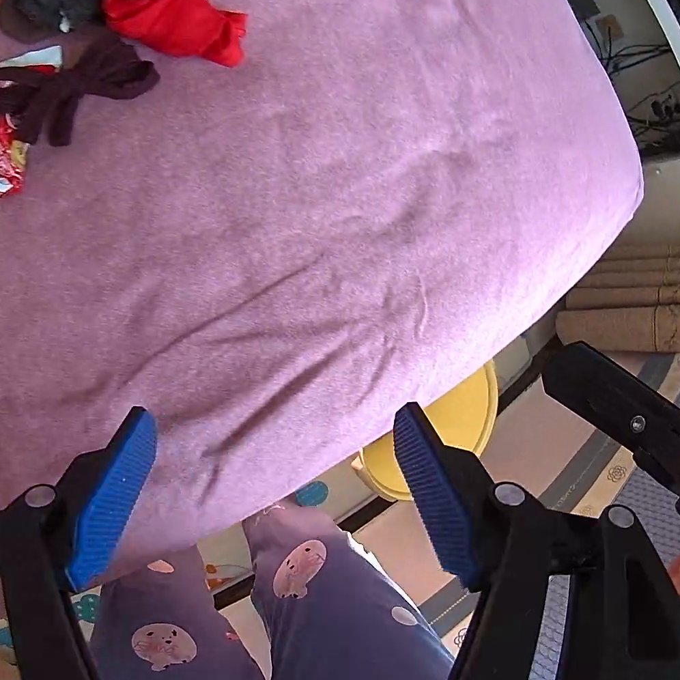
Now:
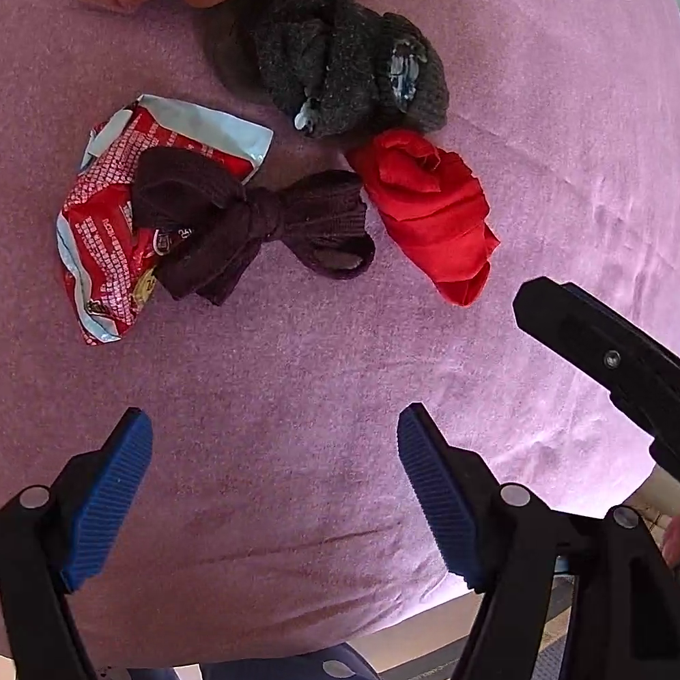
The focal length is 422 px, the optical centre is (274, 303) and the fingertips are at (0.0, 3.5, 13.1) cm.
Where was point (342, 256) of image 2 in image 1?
[139, 81]
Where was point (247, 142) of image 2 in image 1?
[47, 58]
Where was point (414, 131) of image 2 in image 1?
out of view
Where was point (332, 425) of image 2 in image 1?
[195, 187]
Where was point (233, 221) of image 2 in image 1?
[46, 89]
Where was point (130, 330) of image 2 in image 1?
[20, 184]
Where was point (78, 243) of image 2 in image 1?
out of view
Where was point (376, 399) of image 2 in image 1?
[219, 154]
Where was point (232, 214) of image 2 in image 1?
[46, 88]
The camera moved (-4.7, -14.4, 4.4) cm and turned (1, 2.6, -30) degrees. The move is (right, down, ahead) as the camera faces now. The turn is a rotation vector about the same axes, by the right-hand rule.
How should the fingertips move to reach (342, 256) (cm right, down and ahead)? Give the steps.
Same point in image 1: (139, 81)
Lens distortion: too large to triangulate
Estimated depth ≈ 18.5 cm
Right of the camera = (x - centre x) × depth / focal length = (342 - 274) × 18.5 / 422 = 3.0 cm
Down from the camera = (y - centre y) × depth / focal length = (256 - 303) × 18.5 / 422 = -2.1 cm
Offset = (right, down, depth) - fingertips = (3.0, -2.1, 18.5) - (0.0, 3.5, 13.1) = (3.0, -5.6, 5.4) cm
Between the fingers? no
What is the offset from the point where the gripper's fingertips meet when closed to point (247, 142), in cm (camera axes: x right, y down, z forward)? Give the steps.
Same point in image 1: (47, 58)
Lens distortion: too large to triangulate
Estimated depth ≈ 16.3 cm
Right of the camera ≈ -1.1 cm
Down from the camera ≈ -6.6 cm
Offset = (right, down, depth) - fingertips = (-1.1, -6.6, 16.3) - (0.0, 3.5, 13.1) = (-1.1, -10.1, 3.2) cm
Between the fingers? no
